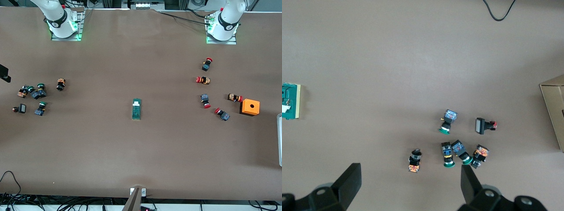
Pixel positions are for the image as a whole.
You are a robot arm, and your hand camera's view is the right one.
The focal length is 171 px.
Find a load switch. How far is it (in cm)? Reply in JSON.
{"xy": [291, 101], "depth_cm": 56.1}
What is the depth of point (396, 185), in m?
0.616
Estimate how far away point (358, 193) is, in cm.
62.7
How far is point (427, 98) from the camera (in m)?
0.572
